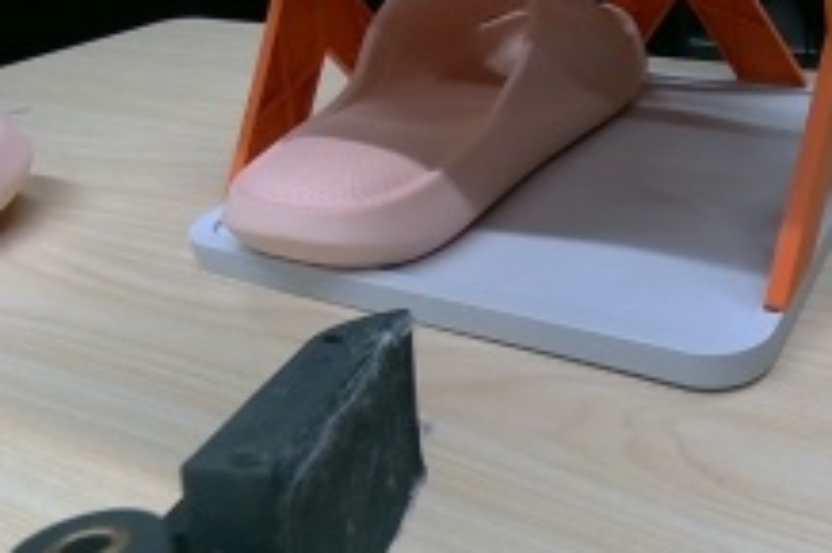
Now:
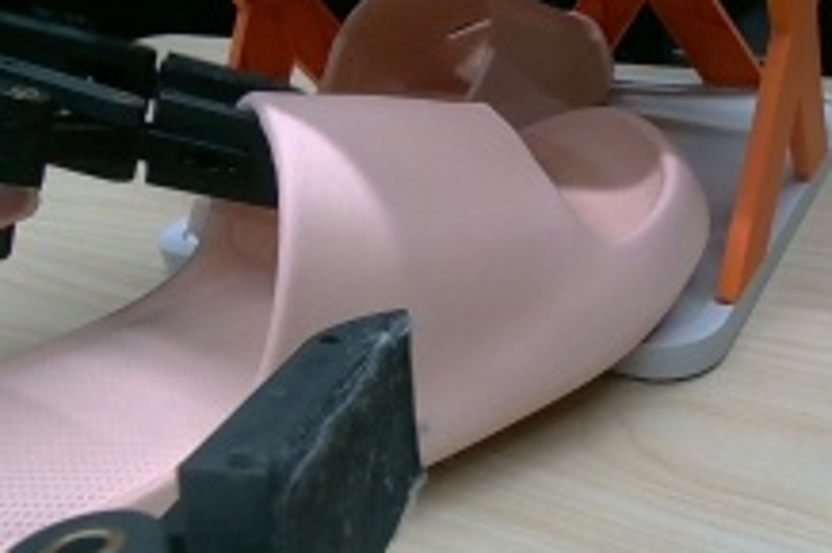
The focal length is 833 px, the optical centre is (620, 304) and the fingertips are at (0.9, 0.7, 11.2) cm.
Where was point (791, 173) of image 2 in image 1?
out of view
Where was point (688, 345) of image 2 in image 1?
[735, 353]
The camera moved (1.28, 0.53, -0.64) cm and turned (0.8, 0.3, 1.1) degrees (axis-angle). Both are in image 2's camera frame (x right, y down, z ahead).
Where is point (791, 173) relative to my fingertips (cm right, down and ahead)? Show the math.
In image 1: out of view, so can't triangulate
Depth by eye ≈ 35.9 cm
Right of the camera = (x - centre x) · depth / focal length = (791 - 620) · 35.9 / 833 = 7.4 cm
Down from the camera = (y - centre y) · depth / focal length = (173 - 304) · 35.9 / 833 = -5.6 cm
From the fingertips = (right, down, depth) - fingertips = (7.4, -5.6, 35.9) - (0.9, 0.7, 11.2) = (6.5, -6.3, 24.7) cm
Between the fingers? no
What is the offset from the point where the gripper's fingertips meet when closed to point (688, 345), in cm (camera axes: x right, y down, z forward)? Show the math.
In image 1: (735, 353)
Lens distortion: small
Without the rotation = (735, 353) rotated by (-0.8, -0.3, -1.1) degrees = (732, 362)
Disparity in x = 732 - 688 = 44 px
Pixels from centre = 732 - 620 = 112 px
Depth = (focal length · move right - pixels from centre · move ahead) / disparity = (833 · 1.28 - 112 · (-0.64)) / 44 = (1066.24 - (-71.68)) / 44 = 1137.92 / 44 = 25.9 cm
Right of the camera = (x - centre x) · depth / focal length = (688 - 620) · 25.9 / 833 = 2.1 cm
Down from the camera = (y - centre y) · depth / focal length = (345 - 304) · 25.9 / 833 = 1.3 cm
From the fingertips = (right, down, depth) - fingertips = (2.1, 1.3, 25.9) - (0.9, 0.7, 11.2) = (1.2, 0.6, 14.7) cm
Between the fingers? no
